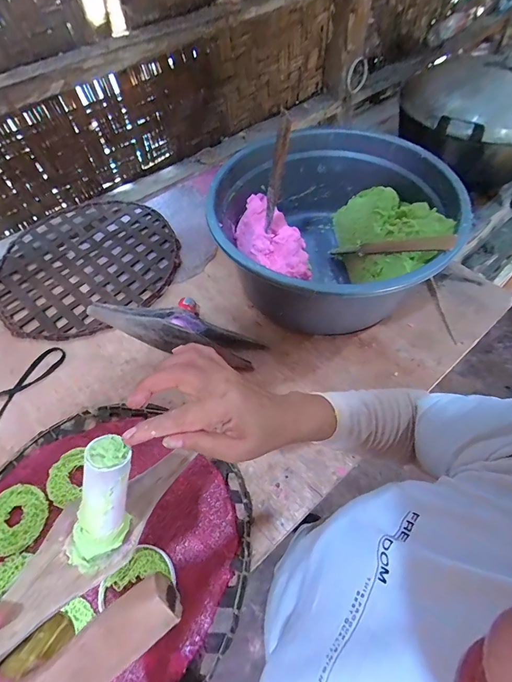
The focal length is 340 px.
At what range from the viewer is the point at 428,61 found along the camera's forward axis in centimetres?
112.4

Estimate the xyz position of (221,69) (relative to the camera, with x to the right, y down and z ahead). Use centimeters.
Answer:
(-9.2, -72.5, 90.3)

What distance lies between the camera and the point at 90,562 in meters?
0.27

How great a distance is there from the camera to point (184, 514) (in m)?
0.44

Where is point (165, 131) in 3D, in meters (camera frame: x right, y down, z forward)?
(-0.237, -0.551, 0.893)

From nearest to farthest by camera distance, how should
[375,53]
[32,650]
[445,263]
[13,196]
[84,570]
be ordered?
[32,650] < [84,570] < [445,263] < [13,196] < [375,53]

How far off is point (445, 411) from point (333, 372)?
0.780ft

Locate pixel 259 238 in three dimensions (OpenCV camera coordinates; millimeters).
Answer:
(7, -192, 632)

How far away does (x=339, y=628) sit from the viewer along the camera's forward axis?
0.25m

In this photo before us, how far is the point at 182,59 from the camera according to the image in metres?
0.82

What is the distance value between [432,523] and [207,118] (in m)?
1.08

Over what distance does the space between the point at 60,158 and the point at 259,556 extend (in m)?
0.92

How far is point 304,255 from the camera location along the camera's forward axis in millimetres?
667

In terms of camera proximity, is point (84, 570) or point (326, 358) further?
point (326, 358)

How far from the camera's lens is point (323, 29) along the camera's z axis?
949 millimetres

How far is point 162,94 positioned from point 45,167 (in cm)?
33.2

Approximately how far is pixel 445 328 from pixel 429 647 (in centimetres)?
51.1

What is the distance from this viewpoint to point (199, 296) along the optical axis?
67.8cm

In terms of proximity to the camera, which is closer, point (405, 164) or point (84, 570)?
point (84, 570)

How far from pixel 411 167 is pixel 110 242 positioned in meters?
0.63

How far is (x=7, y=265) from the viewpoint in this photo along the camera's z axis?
731mm

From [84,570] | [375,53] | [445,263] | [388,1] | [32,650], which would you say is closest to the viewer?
[32,650]

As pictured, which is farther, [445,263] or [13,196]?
[13,196]
